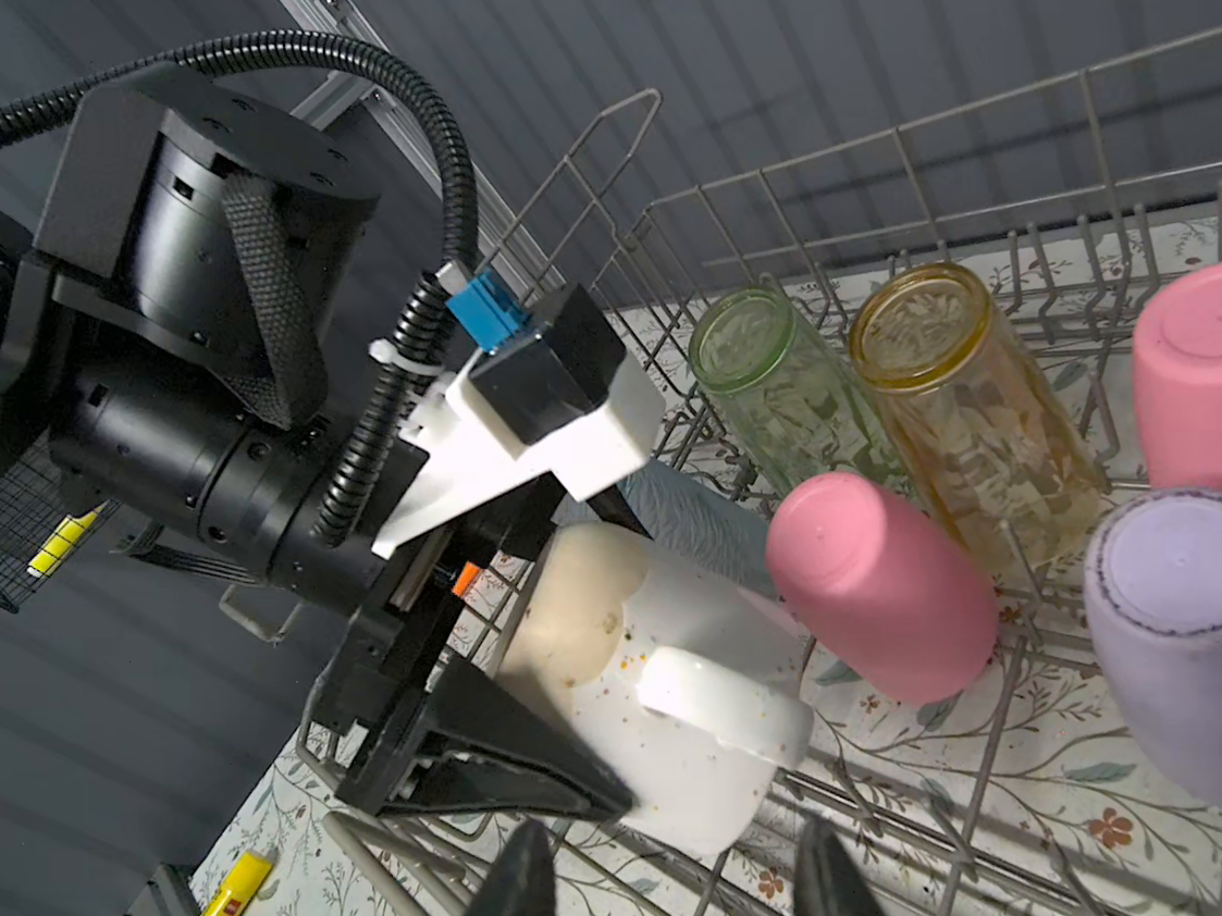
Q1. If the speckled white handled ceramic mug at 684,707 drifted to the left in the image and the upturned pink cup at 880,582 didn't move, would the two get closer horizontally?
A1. No.

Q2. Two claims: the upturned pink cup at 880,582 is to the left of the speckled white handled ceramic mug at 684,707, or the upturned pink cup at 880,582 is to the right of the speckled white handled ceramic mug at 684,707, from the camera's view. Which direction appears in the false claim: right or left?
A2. Left.

